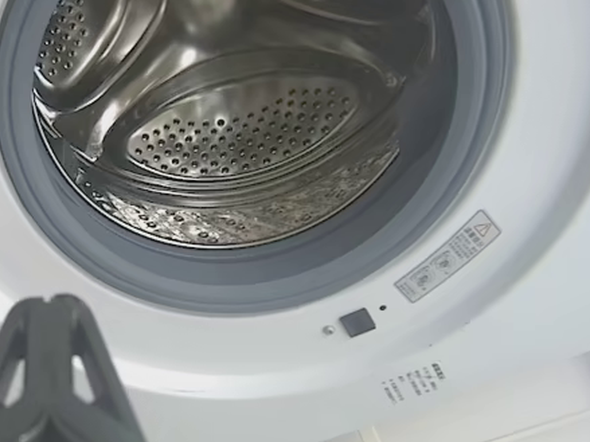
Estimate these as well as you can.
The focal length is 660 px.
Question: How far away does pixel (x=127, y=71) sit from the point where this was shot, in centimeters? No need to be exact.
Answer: 82

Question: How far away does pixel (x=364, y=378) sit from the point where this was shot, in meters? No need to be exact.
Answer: 0.58

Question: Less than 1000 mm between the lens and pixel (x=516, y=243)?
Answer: Yes.

